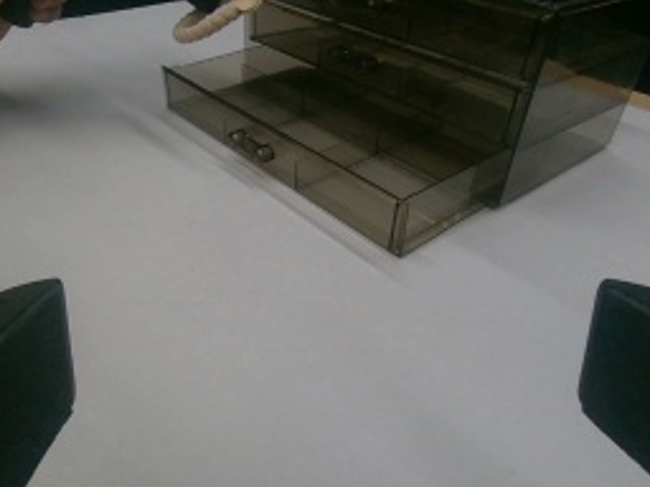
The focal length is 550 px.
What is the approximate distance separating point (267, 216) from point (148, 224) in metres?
0.063

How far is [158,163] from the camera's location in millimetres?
332

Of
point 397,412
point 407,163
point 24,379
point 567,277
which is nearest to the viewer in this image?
point 24,379

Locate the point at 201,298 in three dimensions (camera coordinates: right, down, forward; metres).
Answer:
(-0.054, 0.024, 0.238)

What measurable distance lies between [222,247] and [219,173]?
74 mm

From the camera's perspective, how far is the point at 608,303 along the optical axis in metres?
0.092

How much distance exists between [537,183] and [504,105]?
0.215ft

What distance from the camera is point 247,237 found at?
277 millimetres

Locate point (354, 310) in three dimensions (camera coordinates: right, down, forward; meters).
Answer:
(0.012, 0.029, 0.240)

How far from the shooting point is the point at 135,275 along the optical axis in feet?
0.805

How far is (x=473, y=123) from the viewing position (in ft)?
1.007

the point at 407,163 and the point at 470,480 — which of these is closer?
the point at 470,480

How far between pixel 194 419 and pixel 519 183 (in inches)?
8.77

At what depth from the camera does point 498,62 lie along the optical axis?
283 millimetres

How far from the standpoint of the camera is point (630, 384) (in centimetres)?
8.9

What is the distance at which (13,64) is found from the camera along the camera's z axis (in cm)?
45.5

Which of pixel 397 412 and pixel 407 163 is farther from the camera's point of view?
pixel 407 163

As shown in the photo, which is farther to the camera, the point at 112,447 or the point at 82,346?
the point at 82,346

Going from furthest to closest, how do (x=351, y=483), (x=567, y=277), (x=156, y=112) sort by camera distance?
(x=156, y=112), (x=567, y=277), (x=351, y=483)

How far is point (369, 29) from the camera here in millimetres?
333

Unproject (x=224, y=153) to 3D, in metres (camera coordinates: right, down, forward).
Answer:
(-0.064, -0.057, 0.347)

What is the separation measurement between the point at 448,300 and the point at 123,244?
0.156 meters
